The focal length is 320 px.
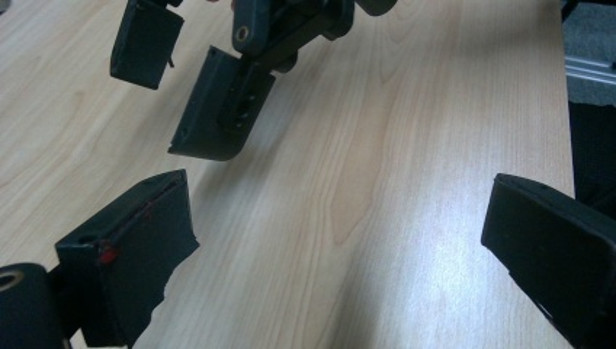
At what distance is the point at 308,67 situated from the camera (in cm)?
24.6

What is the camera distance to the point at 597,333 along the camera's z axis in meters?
0.06

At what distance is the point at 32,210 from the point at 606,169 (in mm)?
395

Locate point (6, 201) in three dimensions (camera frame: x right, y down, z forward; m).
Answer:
(-0.193, 0.017, 0.201)

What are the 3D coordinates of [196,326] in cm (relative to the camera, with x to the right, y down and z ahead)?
(-5.7, 7.8, 16.1)

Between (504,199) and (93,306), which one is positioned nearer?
(93,306)

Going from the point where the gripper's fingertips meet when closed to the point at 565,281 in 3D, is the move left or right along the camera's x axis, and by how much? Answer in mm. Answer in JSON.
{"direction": "right", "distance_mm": 46}

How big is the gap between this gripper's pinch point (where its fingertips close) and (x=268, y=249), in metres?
0.08

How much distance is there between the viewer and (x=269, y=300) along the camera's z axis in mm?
165

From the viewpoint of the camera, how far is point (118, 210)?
0.07 m

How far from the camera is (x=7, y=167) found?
21.4 cm

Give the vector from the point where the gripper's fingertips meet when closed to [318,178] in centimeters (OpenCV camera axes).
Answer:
(-0.3, -0.5, 8.6)

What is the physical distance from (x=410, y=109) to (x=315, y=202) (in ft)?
0.32

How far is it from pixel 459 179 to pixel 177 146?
0.16 metres

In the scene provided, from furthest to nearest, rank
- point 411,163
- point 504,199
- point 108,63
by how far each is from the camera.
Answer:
point 108,63
point 411,163
point 504,199

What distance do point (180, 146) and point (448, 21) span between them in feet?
0.85

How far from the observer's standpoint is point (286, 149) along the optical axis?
211 millimetres

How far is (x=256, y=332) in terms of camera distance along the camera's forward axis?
6.23 inches

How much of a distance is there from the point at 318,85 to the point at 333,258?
0.13 m

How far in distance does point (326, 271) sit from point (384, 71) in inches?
6.15

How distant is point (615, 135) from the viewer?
25.0cm

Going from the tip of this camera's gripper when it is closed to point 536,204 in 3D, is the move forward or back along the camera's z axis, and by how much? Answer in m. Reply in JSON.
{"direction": "back", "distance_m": 0.040}

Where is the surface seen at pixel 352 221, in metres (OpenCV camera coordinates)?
(0.026, 0.027, 0.184)

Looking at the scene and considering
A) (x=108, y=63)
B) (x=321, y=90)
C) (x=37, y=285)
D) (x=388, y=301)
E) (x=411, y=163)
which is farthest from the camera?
(x=108, y=63)

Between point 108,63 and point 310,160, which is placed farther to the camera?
point 108,63

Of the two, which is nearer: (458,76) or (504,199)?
(504,199)

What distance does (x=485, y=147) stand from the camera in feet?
0.67
